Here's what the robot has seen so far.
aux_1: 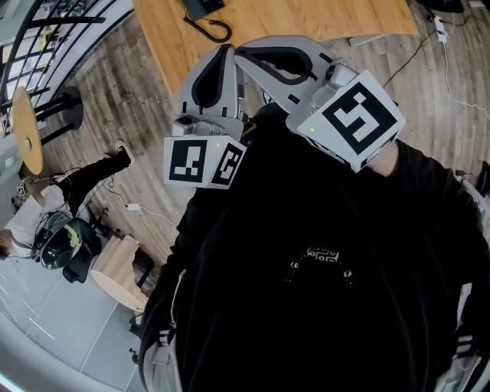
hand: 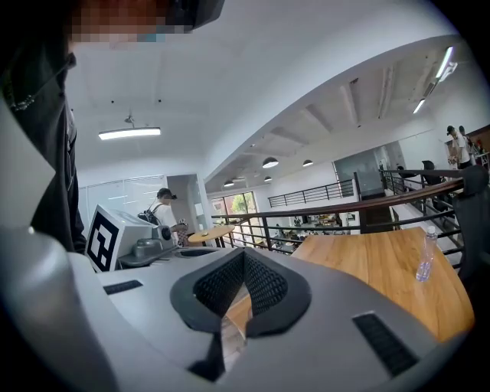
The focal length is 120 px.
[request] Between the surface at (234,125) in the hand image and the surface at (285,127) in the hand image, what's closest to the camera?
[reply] surface at (234,125) in the hand image
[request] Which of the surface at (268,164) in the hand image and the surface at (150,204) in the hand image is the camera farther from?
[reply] surface at (268,164) in the hand image
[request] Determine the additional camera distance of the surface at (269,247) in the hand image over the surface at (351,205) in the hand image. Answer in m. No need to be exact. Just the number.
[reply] 0.9
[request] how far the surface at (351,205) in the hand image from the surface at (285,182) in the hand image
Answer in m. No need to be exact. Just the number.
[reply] 7.0
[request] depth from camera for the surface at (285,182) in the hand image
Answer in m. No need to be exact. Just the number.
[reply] 7.6
